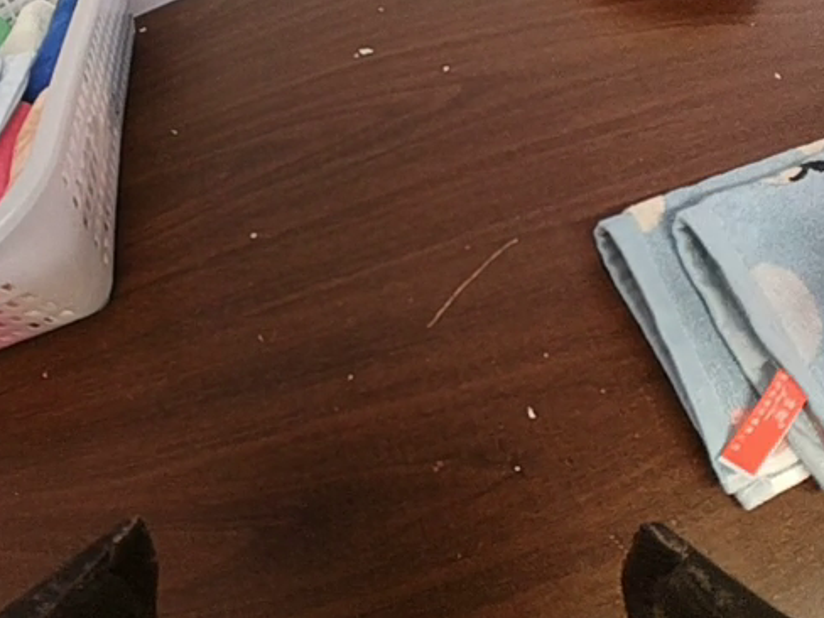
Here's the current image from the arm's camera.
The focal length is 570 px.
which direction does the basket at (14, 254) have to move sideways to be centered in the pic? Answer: Right
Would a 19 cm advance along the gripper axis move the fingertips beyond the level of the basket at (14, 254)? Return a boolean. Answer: True
